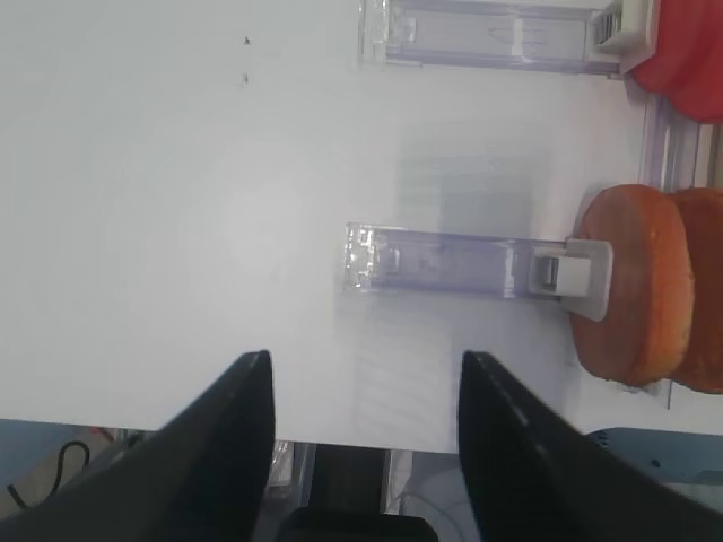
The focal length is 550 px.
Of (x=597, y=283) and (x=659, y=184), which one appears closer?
(x=597, y=283)

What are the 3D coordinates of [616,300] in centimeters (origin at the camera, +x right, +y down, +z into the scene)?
(11.4, 2.5, 25.1)

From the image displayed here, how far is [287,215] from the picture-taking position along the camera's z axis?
32.0cm

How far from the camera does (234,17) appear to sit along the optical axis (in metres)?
0.313

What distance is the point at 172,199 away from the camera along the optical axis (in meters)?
0.320

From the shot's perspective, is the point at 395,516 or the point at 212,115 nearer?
the point at 212,115

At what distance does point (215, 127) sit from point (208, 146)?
0.038 feet

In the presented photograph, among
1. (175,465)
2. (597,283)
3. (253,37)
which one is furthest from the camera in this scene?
(253,37)

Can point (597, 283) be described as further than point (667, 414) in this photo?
No

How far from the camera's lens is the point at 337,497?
1.122 feet

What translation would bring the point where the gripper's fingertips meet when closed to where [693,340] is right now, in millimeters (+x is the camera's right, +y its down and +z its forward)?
(150, 15, 134)

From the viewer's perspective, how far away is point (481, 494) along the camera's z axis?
0.102m

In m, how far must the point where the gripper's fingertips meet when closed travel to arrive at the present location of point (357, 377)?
0.211

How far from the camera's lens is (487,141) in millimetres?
317

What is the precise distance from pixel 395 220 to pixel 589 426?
0.546 feet

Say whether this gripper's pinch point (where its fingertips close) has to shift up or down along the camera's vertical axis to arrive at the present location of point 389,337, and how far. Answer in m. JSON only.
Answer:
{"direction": "down", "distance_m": 0.026}

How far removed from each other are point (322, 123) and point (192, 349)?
0.152 meters

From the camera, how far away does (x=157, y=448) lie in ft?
0.256

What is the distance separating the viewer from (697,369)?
0.251m

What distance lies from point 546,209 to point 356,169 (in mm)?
111

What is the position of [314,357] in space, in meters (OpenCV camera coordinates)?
(-0.028, 0.066, 0.325)

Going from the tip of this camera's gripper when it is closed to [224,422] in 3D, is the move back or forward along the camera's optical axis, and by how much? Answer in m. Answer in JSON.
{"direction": "back", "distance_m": 0.036}

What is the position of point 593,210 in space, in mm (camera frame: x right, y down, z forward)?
(118, -18, 284)

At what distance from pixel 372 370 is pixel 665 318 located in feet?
0.530

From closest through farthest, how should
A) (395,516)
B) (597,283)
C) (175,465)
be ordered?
(175,465)
(597,283)
(395,516)

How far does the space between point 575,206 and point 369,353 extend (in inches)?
5.76

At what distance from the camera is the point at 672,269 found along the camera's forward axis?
0.726 feet
